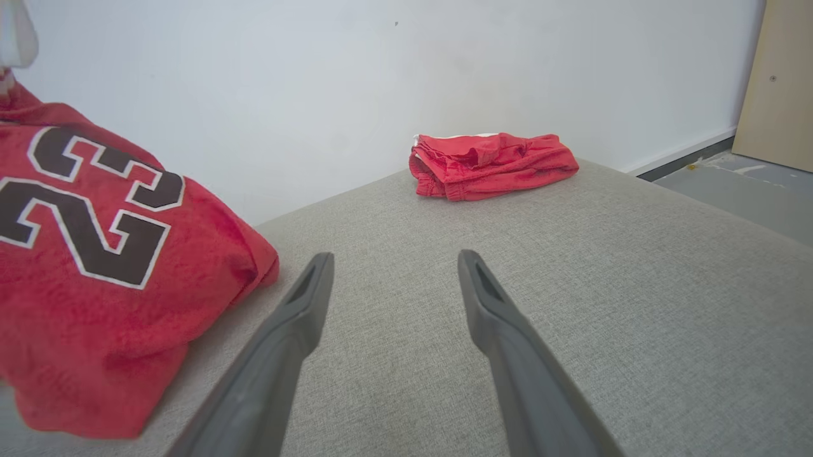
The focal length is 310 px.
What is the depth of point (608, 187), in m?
0.31
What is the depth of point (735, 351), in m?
0.16
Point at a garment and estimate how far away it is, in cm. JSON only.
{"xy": [464, 167], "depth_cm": 32.1}
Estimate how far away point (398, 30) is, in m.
0.55
